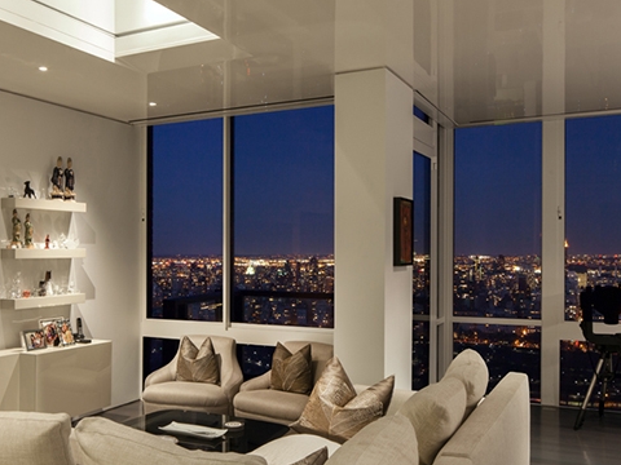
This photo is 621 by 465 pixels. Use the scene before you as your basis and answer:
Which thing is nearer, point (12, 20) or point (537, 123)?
point (12, 20)

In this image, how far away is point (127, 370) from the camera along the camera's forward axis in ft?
20.8

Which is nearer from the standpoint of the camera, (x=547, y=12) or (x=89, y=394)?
(x=547, y=12)

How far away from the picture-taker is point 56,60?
4.20m

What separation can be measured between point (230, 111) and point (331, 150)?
1.01 meters

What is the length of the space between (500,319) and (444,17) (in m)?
3.73

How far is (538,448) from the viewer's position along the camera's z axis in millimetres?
4741

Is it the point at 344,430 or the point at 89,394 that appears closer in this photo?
the point at 344,430

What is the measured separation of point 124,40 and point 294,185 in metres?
2.33

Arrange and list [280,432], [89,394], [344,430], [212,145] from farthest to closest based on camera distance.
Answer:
[212,145] > [89,394] > [280,432] > [344,430]

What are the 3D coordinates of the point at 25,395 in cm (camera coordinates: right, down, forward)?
(-220, 126, 478)

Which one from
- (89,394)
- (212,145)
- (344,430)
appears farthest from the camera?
(212,145)

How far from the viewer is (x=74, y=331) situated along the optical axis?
5637 millimetres

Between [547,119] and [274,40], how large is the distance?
11.1ft

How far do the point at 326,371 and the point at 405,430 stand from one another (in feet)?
5.43

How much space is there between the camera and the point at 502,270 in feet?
21.4

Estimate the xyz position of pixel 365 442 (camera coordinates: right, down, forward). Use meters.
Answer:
(0.16, 0.60, 1.81)

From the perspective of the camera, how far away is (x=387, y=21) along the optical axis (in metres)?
3.61

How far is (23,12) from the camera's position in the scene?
3.57m

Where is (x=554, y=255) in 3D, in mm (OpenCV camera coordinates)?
(2330, 224, 6305)

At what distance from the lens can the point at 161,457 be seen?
1700 millimetres

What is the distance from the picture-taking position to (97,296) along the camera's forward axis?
600 cm

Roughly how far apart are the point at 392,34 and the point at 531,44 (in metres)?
0.90
